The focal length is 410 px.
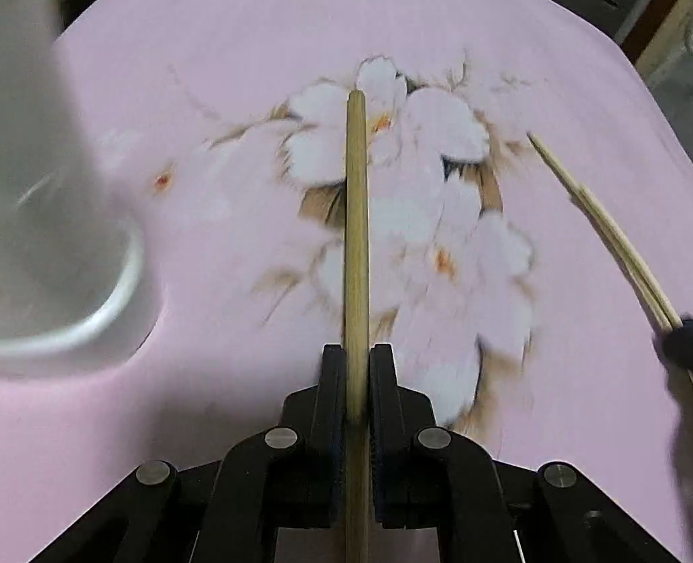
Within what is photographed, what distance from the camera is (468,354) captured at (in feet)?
0.454

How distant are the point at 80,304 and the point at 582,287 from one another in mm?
191

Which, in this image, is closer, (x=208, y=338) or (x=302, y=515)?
(x=302, y=515)

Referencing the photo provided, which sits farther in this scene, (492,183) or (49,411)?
(492,183)

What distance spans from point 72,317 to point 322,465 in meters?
0.076

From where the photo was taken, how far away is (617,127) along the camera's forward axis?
0.230 meters

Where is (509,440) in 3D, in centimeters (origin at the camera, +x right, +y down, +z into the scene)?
(5.6, 5.6, 12.9)

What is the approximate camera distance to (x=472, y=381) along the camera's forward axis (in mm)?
135

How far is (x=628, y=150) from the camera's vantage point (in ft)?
0.722

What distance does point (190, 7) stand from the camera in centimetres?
19.8

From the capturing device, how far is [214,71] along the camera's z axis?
0.177 metres

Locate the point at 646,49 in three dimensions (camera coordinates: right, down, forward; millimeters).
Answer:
(699, -522, 648)

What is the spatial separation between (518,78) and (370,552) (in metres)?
0.263

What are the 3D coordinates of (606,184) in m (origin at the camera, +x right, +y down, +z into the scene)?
(0.150, -0.053, 0.198)

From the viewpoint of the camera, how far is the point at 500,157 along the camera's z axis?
7.40 inches

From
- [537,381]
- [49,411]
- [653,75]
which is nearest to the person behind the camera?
[49,411]

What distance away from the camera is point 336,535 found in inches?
4.18

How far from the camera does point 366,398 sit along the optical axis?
0.384 ft

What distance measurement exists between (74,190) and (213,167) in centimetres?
8.6

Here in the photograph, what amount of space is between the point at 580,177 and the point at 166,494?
0.753ft

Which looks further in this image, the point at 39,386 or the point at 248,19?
the point at 248,19

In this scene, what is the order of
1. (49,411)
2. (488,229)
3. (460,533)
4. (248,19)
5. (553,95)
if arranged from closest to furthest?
(460,533)
(49,411)
(488,229)
(248,19)
(553,95)

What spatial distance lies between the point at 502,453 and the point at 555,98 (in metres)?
0.219
